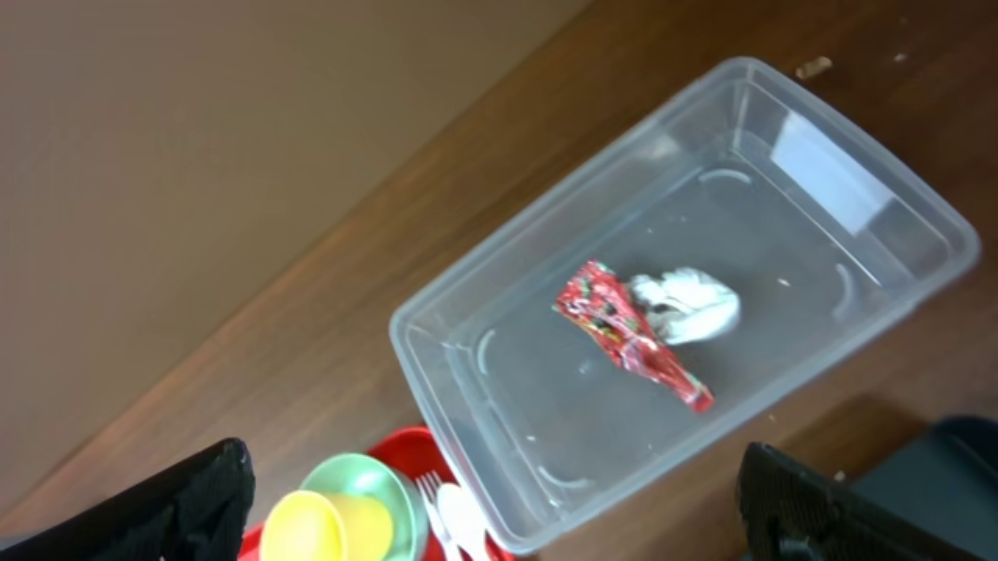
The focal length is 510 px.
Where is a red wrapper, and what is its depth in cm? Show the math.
Position in the image: (594, 303)
Edges: (571, 279), (709, 405)
Span in pixels = sqrt((709 - 571)^2 + (405 - 279)^2) = 187 px
Real span: about 13.8 cm
Depth = focal length * real span / span in pixels = 510 * 13.8 / 187 = 37.6 cm
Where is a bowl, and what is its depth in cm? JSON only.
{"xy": [351, 474], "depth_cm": 41.0}
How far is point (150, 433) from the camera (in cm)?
56.4
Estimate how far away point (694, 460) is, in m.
0.369
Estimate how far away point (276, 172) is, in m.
0.460
